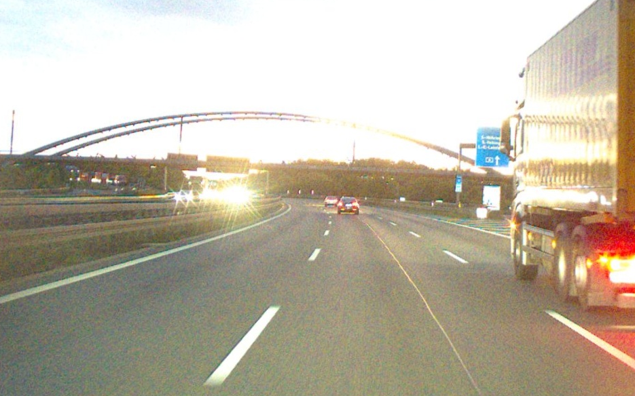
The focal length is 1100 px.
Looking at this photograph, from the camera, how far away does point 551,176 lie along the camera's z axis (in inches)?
678

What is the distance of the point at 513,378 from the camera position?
932cm

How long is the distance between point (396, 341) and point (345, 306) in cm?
372

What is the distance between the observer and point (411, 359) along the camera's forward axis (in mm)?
10333

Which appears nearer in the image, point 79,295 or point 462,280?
point 79,295

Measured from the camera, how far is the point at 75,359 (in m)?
10.3

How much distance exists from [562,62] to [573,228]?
247 cm

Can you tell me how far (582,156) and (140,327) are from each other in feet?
20.7

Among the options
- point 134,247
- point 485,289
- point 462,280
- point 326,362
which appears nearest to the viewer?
point 326,362

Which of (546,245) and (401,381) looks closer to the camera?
(401,381)

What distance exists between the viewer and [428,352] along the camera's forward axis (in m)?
10.8

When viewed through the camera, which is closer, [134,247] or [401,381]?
[401,381]

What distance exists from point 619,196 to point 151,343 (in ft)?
18.1

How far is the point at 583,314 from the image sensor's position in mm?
14229

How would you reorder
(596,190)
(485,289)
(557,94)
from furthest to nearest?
1. (485,289)
2. (557,94)
3. (596,190)

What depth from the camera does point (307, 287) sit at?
1866cm

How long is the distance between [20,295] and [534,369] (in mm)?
9298

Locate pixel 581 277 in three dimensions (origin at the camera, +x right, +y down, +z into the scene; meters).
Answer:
(3.77, 1.09, 15.42)

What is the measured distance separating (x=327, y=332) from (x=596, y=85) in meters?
4.68

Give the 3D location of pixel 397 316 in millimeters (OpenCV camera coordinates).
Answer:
(1039, 1468, 14195)

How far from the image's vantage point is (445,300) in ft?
53.4

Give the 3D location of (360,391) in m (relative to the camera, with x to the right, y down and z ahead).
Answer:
(0.34, 1.45, 8.62)

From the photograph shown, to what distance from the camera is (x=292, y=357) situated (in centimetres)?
1057
